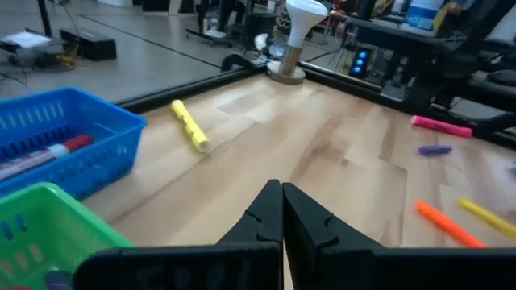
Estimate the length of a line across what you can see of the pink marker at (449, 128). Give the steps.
Real size ≈ 12.6 cm
Edges: (411, 119), (472, 134)
Size in the image = √((472 − 411)² + (134 − 119)²) = 63 px
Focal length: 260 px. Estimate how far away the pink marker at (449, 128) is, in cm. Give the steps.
Distance = focal length × real size / size in the image = 260 × 12.6 / 63 = 52.0 cm
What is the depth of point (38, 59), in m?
2.34
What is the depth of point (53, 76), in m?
2.21
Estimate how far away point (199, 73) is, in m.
2.96
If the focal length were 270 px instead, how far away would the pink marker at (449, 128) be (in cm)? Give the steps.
Distance = focal length × real size / size in the image = 270 × 12.6 / 63 = 54.0 cm
